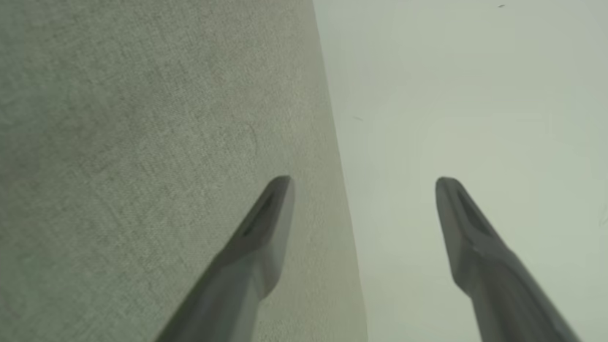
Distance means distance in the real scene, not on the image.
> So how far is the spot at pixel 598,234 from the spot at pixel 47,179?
90.7 cm
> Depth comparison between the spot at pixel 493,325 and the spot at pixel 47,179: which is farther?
the spot at pixel 47,179
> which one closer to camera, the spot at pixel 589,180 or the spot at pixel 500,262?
the spot at pixel 500,262
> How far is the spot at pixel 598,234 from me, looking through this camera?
67.1 cm
